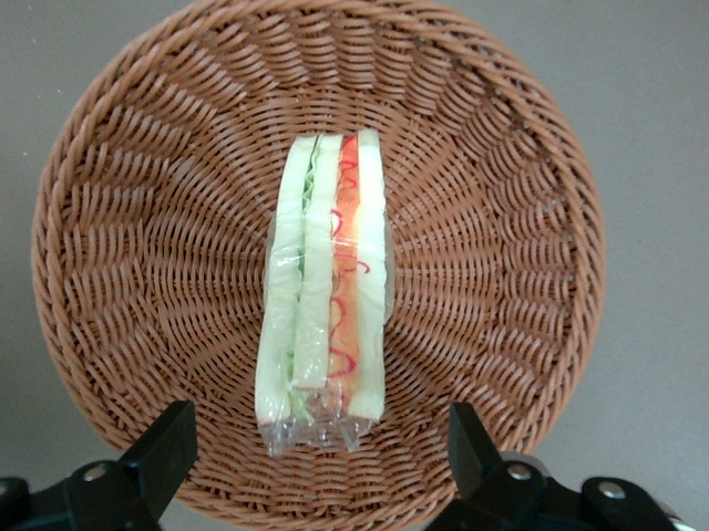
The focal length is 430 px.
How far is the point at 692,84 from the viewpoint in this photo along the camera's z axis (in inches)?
10.18

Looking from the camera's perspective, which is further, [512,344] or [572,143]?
[512,344]

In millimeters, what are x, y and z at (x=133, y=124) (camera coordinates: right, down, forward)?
(-115, -75, 219)

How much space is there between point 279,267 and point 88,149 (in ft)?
0.407

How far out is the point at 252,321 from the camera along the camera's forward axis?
0.268 m

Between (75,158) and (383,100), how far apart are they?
0.532 feet

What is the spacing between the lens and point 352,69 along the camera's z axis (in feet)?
0.752

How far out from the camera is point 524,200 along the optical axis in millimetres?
235

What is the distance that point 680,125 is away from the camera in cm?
26.3

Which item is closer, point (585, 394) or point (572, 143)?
point (572, 143)

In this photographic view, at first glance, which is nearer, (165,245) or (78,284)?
(78,284)

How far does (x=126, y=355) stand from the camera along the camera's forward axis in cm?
25.0

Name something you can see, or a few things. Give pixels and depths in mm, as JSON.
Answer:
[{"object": "sandwich", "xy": [327, 277], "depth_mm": 169}, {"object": "round reddish-brown wicker basket", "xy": [504, 221], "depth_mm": 254}]

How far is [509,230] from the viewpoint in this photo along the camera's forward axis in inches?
9.92

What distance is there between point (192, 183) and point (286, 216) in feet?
0.317

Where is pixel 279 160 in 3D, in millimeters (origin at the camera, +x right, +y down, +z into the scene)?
(-46, -65, 251)

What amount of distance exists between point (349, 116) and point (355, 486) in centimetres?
21.9

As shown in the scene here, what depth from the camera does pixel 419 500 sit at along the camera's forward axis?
24.1 cm
